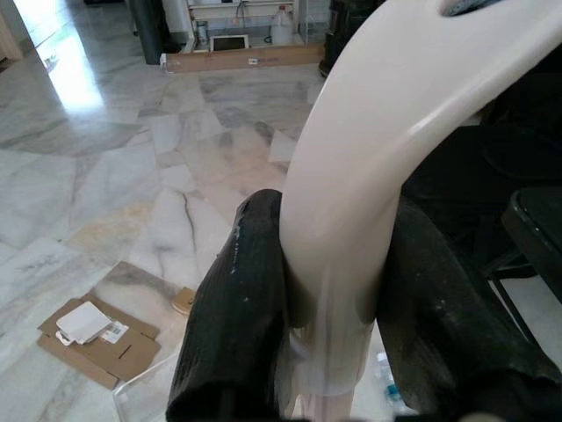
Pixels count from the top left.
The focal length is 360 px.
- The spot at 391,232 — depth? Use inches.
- I'd say 2.5 inches.
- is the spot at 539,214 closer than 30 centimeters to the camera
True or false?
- false
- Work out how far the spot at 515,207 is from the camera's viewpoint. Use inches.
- 20.8 inches from the camera.
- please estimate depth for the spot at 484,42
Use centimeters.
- Around 6.1 centimeters.
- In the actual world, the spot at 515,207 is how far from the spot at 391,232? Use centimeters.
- I get 56.9 centimeters.
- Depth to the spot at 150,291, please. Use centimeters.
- 89.0 centimeters from the camera.
